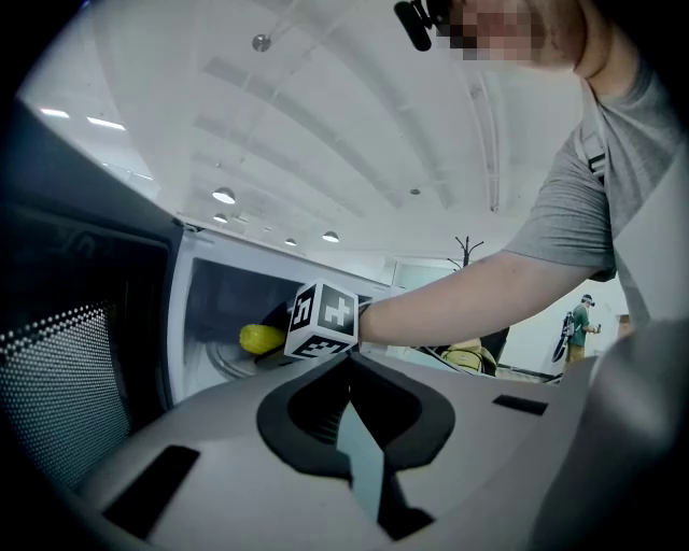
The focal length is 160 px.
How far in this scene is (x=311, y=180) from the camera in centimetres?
392.8

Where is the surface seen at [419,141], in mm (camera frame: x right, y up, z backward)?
(1253, 2297, -2207)

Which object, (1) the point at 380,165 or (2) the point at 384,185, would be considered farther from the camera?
(2) the point at 384,185

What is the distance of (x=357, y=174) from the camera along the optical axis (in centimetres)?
354.8

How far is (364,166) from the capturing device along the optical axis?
10.792 feet

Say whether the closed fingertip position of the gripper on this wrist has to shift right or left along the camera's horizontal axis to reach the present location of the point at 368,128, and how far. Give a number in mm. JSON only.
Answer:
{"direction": "right", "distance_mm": 376}

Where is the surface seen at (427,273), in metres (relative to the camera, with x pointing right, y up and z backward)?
(2.660, 0.010, -5.005)

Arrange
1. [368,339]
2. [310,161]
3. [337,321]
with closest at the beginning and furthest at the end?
[337,321], [368,339], [310,161]

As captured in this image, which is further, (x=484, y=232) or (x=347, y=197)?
(x=347, y=197)

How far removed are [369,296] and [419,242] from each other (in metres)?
4.417

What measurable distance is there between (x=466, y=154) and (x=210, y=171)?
608.7 centimetres

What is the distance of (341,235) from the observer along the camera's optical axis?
244.27 inches

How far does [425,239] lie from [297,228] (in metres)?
4.653

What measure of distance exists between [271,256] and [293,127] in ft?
12.227

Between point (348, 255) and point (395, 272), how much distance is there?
6.092 feet

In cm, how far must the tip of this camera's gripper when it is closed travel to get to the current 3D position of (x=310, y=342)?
7.7

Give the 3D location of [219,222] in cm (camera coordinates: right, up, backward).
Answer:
(-476.8, 194.8, -501.7)

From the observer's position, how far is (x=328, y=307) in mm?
182

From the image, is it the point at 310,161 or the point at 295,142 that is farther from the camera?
the point at 310,161

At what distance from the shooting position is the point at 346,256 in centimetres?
610.6

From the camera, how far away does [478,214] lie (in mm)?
3286

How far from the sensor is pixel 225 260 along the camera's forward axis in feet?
0.451

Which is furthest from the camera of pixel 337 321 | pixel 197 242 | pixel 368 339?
pixel 368 339

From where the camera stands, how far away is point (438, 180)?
9.658ft

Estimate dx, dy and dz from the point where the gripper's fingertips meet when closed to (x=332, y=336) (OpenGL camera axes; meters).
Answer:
(-0.023, -0.013, -0.056)

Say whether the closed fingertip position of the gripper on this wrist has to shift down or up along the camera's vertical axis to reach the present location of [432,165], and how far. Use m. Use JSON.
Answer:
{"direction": "up", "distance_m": 2.209}

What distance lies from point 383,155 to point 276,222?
4.501 metres
